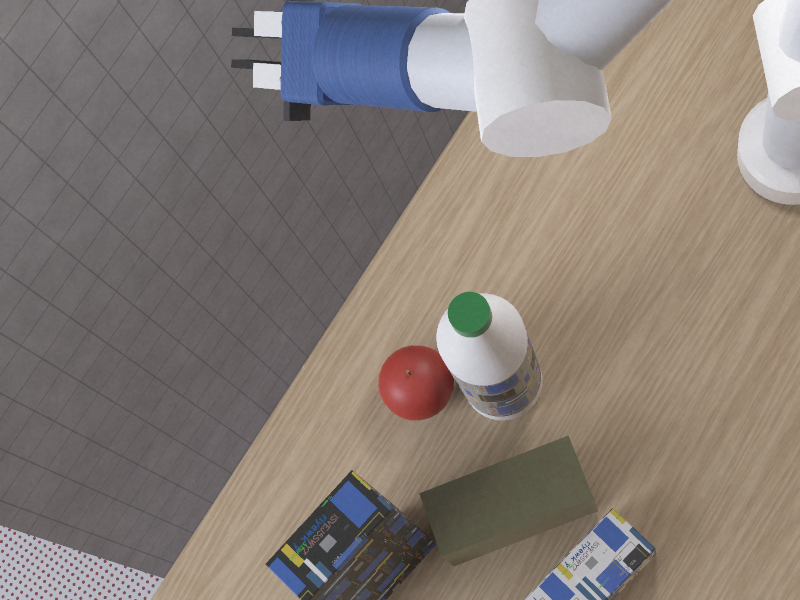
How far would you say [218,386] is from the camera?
1918mm

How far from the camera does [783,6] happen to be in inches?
39.86

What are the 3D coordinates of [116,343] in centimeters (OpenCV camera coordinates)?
(-31.8, 4.9, 161.4)

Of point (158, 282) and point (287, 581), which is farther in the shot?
point (158, 282)

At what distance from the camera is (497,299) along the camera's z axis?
1.062 m

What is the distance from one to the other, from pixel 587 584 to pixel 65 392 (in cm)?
70.0

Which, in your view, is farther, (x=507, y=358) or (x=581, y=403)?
(x=581, y=403)

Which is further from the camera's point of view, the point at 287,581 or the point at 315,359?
the point at 315,359

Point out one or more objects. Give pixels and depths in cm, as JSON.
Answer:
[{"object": "bottle", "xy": [490, 355], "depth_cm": 103.9}]

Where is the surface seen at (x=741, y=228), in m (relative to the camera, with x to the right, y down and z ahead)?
(0.284, -0.060, 1.199)

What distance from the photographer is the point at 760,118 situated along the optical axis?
1188 mm

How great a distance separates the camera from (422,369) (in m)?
1.156

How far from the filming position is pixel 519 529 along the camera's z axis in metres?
1.108

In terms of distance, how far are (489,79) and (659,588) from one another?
0.534m

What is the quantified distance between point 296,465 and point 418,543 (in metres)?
0.146

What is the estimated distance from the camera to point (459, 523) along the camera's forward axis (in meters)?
1.108

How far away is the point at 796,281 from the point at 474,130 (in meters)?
0.306

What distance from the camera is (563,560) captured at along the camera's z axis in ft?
3.642
